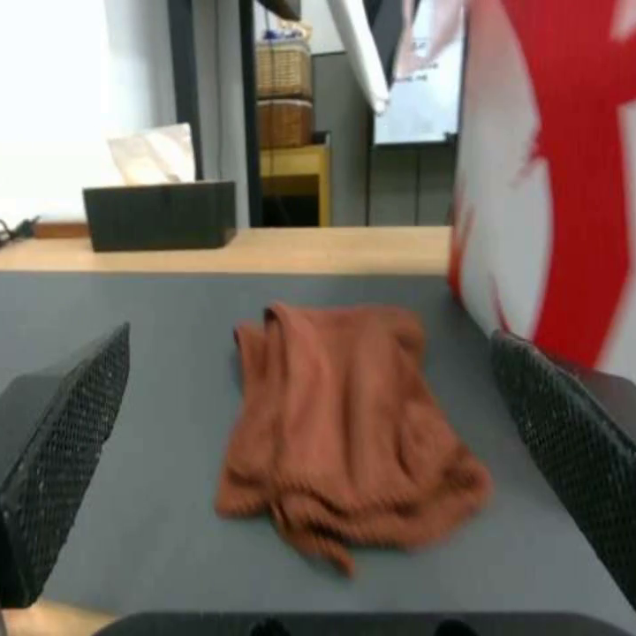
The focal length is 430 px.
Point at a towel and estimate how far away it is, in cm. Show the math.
Position in the image: (340, 433)
Endpoints: (229, 437), (464, 442)
Span in pixels = sqrt((464 - 229)**2 + (442 - 437)**2) = 235 px
Actual span ~ 12.5 cm
Depth = focal length * actual span / span in pixels = 430 * 12.5 / 235 = 22.9 cm
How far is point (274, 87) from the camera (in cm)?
213.5
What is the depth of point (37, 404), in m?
0.087
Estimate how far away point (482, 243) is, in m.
0.310
